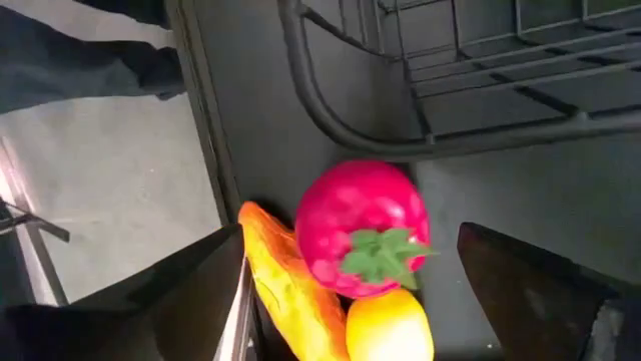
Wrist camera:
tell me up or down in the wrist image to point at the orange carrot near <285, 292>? down
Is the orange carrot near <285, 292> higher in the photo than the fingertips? no
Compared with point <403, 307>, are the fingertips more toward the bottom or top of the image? top
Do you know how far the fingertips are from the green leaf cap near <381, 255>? approximately 4.2 cm
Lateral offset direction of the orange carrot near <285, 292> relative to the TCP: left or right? left
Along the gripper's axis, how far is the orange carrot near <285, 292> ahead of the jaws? approximately 6.6 cm
